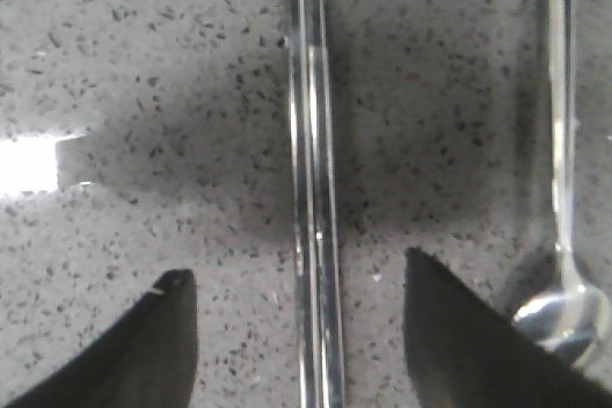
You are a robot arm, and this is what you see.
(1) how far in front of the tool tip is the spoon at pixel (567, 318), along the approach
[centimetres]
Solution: 5.0 cm
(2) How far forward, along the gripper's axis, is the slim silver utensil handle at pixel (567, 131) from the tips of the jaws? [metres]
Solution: 0.057 m
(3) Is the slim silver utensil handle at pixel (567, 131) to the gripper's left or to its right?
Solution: right
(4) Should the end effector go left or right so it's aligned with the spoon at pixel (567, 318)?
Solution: right
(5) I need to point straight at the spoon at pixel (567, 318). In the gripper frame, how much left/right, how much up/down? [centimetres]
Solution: right: 8.0 cm; down: 3.8 cm
